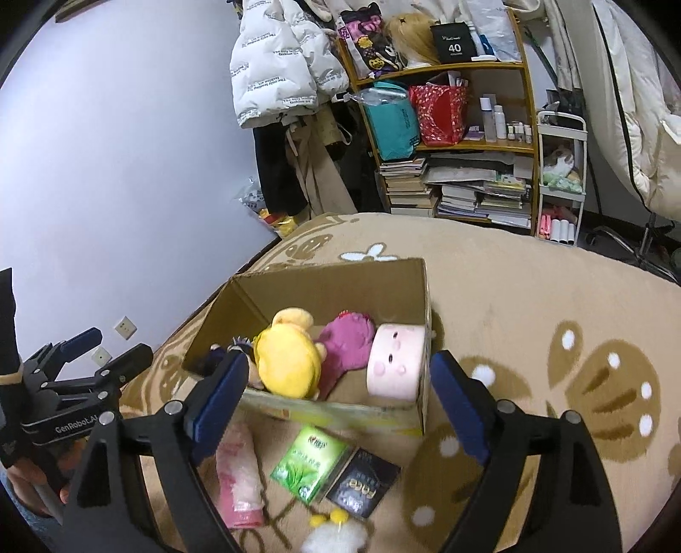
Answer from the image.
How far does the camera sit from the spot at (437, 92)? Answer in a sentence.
The spot at (437, 92) lies at roughly 28.4 inches from the camera.

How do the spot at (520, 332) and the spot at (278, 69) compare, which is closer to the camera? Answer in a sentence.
Of the two, the spot at (520, 332) and the spot at (278, 69), the one nearest the camera is the spot at (520, 332).

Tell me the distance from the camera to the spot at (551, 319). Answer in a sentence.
The spot at (551, 319) appears at a camera distance of 10.0 inches.

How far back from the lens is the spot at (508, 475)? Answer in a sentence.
The spot at (508, 475) sits 1.7 inches from the camera.

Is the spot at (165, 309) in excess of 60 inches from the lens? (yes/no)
no

